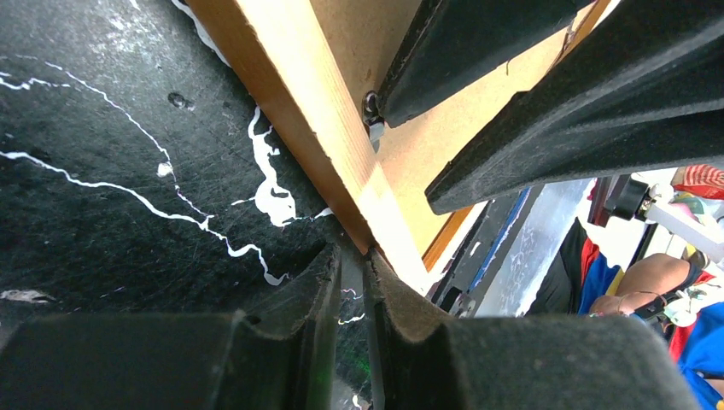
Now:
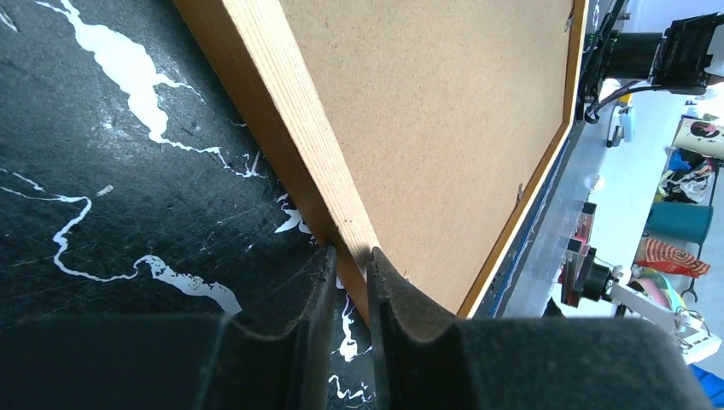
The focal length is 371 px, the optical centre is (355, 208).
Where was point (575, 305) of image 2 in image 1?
[603, 225]
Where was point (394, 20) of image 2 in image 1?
out of view
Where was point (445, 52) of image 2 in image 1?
out of view
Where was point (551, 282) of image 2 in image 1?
[583, 194]
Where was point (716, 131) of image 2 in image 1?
out of view
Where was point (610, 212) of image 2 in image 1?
hidden
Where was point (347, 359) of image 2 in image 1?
[277, 221]
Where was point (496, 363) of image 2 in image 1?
on the gripper
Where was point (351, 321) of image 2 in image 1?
[273, 151]
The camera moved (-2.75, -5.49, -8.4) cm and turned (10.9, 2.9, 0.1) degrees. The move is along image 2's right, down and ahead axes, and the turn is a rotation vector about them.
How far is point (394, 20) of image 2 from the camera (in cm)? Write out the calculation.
Match in image 1: out of view, so can't triangulate
Depth by eye ≈ 14.5 cm
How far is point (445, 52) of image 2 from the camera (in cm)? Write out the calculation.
Match in image 1: out of view, so can't triangulate
Depth by eye ≈ 18.0 cm
